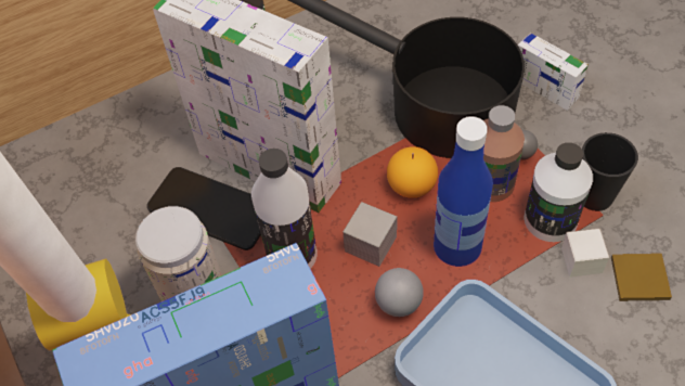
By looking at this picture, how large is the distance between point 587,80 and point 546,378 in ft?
1.506

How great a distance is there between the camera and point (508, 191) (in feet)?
3.482

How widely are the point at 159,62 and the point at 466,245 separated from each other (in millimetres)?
665

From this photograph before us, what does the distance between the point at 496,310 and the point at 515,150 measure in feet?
0.627

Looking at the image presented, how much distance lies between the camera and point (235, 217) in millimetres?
1068

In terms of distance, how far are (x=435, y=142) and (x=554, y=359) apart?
0.318 metres

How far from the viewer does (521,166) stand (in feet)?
3.609

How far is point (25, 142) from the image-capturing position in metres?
1.170

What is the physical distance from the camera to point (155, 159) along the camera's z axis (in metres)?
1.141

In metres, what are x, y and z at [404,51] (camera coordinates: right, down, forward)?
(0.084, -0.190, 1.128)

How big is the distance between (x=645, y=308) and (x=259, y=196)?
470 millimetres

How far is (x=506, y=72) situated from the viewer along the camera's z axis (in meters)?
1.144

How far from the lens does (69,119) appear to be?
1189mm

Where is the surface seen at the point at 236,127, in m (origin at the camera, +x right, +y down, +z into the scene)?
(-0.129, -0.080, 1.021)

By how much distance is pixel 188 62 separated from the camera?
967 mm

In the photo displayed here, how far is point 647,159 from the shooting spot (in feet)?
3.602

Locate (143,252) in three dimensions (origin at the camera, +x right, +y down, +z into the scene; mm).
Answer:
(-210, 63, 887)
